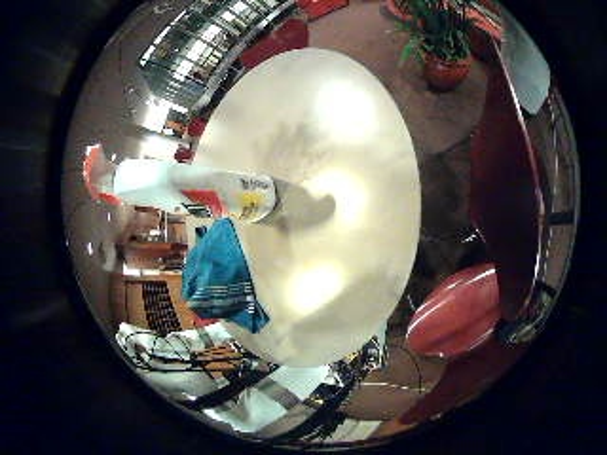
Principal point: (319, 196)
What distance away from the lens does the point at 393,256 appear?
12.9 cm

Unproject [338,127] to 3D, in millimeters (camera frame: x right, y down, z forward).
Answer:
(22, -82, 185)

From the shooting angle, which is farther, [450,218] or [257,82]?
[450,218]

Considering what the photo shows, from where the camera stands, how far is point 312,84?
0.23 metres

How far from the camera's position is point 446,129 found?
737 millimetres

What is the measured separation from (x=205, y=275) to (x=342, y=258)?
28.0 centimetres

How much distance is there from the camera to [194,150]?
7.945 feet

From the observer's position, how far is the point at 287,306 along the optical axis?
0.18 meters

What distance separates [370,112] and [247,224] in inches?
11.15

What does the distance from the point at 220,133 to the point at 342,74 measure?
1.477 feet

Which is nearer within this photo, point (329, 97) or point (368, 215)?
point (368, 215)

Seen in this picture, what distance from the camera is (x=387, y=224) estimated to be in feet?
0.45

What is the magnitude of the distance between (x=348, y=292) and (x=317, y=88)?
31.2 cm

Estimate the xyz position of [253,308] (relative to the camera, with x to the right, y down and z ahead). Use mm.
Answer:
(-137, 236, 208)

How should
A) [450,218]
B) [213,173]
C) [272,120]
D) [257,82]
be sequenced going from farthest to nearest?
1. [450,218]
2. [257,82]
3. [272,120]
4. [213,173]

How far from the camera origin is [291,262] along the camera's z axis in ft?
0.62

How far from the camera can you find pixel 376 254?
0.14 m

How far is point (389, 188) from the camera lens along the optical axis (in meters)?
0.14

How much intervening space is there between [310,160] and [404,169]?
12.4cm

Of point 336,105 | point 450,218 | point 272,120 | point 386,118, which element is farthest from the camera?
point 450,218

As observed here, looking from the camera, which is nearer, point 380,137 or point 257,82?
point 380,137

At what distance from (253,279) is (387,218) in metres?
0.27

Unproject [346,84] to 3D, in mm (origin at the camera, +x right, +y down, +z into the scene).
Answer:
(37, -163, 191)
